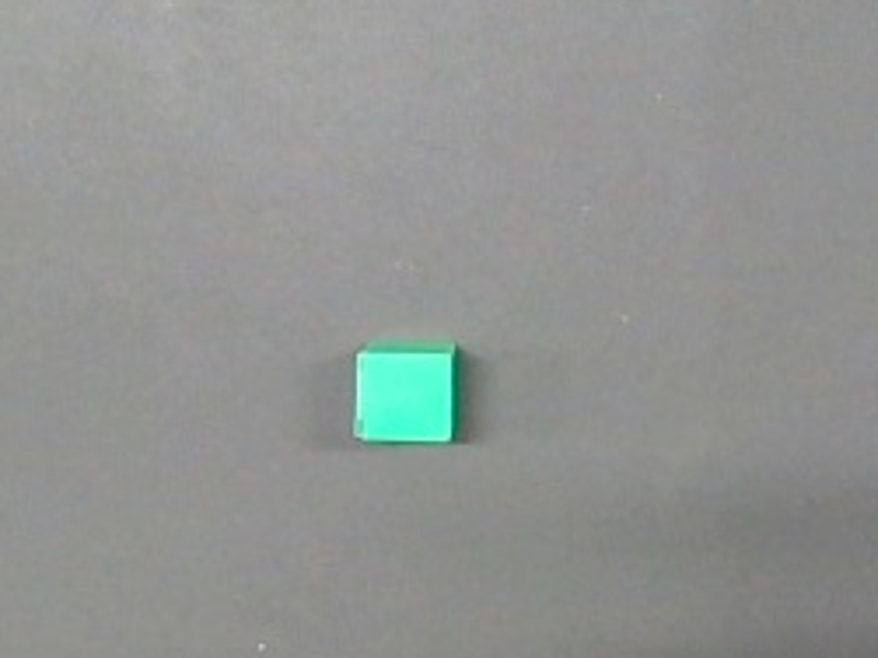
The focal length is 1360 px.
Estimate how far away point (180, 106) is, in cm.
54.0
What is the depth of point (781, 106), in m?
0.539
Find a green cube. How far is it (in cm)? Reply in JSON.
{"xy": [407, 376], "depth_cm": 53.6}
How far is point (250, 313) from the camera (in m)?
0.560
